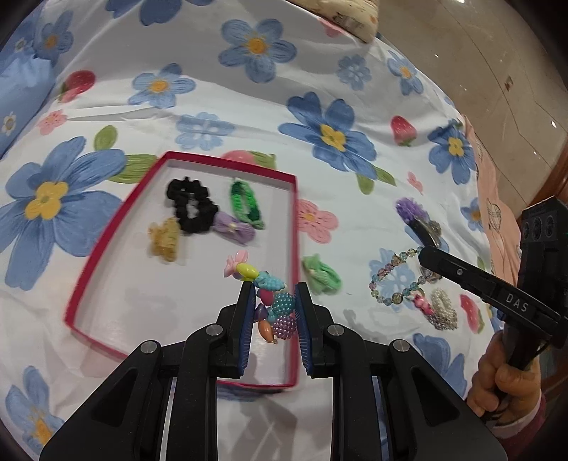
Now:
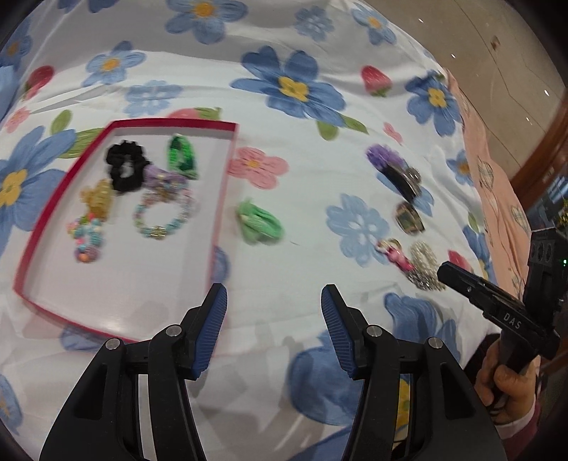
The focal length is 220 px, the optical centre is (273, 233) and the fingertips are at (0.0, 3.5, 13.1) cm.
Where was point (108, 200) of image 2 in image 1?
[176, 241]
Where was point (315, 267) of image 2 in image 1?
[363, 314]
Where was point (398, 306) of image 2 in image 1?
[423, 344]
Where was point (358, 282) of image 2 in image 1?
[394, 325]
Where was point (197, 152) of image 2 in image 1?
[258, 200]
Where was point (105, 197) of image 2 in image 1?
[175, 238]
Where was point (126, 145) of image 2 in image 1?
[188, 183]
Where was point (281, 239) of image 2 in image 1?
[339, 290]
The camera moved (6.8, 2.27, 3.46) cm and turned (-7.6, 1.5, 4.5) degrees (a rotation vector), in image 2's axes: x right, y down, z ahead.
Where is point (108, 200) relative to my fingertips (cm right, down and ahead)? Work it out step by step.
In image 1: (176, 241)
Lens distortion: too large to triangulate
Depth by eye ≈ 18.7 cm
Right of the camera ≈ -18.0 cm
Down from the camera ≈ -3.5 cm
Offset = (right, down, depth) - fingertips = (-18.0, -3.5, 18.7) - (0.0, 3.5, 13.1) = (-18.0, -7.0, 5.6) cm
Would the fingertips close on that exact spot? no
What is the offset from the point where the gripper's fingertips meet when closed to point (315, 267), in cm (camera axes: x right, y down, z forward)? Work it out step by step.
In image 1: (363, 314)
Lens distortion: too large to triangulate
Depth by eye ≈ 21.7 cm
Right of the camera = (x - centre x) * depth / focal length = (315 - 273) * 21.7 / 220 = 4.1 cm
Down from the camera = (y - centre y) * depth / focal length = (267 - 233) * 21.7 / 220 = 3.4 cm
Offset = (right, down, depth) - fingertips = (4.1, 3.4, 21.7) - (0.0, 3.5, 13.1) = (4.1, -0.1, 8.6) cm
Would the fingertips close on that exact spot? no
